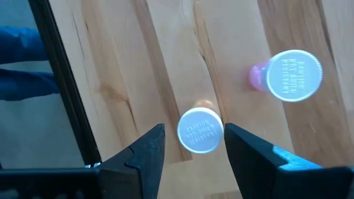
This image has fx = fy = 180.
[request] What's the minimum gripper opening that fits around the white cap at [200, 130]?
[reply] 1.0 in.
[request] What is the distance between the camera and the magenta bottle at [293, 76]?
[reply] 3.6 in.
